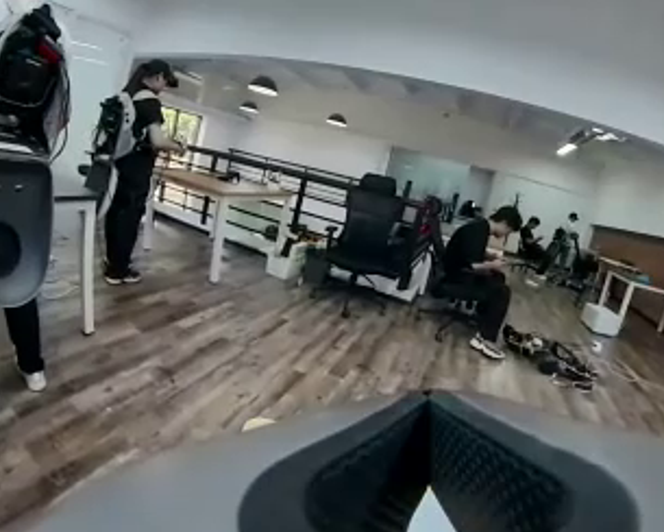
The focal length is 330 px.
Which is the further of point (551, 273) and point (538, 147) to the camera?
point (551, 273)

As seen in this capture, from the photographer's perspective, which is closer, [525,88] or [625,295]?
[525,88]

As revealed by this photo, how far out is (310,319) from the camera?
2579mm

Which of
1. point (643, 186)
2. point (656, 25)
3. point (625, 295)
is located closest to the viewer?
point (656, 25)

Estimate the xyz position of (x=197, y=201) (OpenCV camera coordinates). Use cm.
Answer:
(-186.8, -84.1, 451.3)

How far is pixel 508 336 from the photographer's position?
2554mm

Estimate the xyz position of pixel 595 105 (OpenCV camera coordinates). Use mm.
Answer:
(2342, -1470, 2129)

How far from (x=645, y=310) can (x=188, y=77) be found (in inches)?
387.16

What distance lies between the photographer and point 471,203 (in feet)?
16.360

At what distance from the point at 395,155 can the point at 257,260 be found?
3.086m

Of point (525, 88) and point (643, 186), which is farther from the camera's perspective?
point (643, 186)

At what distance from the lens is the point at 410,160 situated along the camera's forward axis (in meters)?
5.231

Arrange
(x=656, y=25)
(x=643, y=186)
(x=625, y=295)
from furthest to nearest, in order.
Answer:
(x=643, y=186), (x=625, y=295), (x=656, y=25)

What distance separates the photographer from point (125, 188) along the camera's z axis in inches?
90.94

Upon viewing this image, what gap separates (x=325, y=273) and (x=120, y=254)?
177.9 centimetres

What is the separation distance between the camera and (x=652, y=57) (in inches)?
69.32

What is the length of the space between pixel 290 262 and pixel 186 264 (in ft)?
3.190

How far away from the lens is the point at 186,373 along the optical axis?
1726 millimetres

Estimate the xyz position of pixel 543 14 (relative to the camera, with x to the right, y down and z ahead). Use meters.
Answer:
(1.864, -2.405, 2.121)

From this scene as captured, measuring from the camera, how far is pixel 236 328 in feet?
7.419

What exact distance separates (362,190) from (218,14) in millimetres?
3079

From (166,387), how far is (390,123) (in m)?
4.873

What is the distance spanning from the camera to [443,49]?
2606 millimetres
